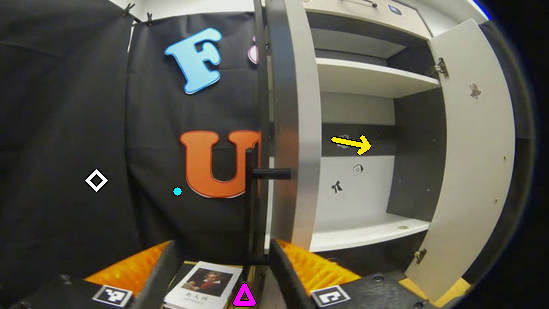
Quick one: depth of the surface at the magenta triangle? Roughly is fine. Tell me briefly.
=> It's roughly 56 cm from the lens.
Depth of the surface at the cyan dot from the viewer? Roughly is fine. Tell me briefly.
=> Maybe 78 cm.
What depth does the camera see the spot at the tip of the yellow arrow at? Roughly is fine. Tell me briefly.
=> Somewhere near 69 cm.
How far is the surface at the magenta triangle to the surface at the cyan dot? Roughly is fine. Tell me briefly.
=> Looks like 54 cm.
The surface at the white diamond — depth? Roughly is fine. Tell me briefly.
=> Looks like 52 cm.
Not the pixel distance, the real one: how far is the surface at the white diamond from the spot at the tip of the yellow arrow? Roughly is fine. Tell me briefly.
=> Around 96 cm.
